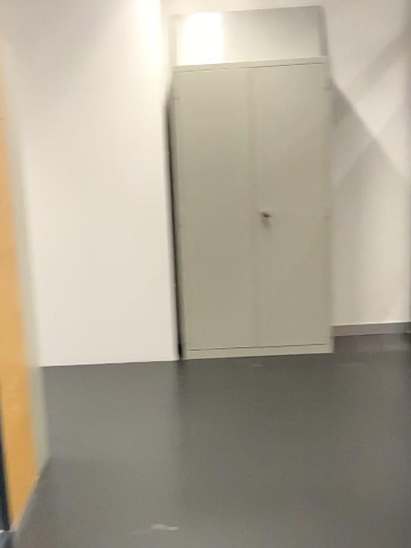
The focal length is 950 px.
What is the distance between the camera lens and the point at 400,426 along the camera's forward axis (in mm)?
4697

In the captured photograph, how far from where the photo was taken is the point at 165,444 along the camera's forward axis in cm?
448

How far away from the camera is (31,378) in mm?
3852

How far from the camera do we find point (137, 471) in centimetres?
415

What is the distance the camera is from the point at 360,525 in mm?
3550
